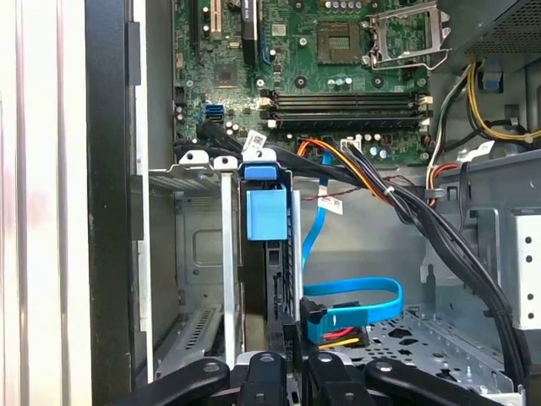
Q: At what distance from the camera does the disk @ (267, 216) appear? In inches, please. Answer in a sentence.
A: Looking through the camera, the disk @ (267, 216) is about 6.9in away.
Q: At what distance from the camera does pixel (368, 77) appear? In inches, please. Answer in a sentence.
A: Looking through the camera, pixel (368, 77) is about 12.7in away.
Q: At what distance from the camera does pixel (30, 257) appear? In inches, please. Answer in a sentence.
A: Looking through the camera, pixel (30, 257) is about 12.8in away.
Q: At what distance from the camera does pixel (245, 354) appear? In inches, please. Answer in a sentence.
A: Looking through the camera, pixel (245, 354) is about 4.8in away.
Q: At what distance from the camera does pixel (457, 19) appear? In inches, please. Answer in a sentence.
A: Looking through the camera, pixel (457, 19) is about 11.2in away.
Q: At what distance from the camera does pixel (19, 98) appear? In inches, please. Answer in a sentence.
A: Looking through the camera, pixel (19, 98) is about 12.9in away.
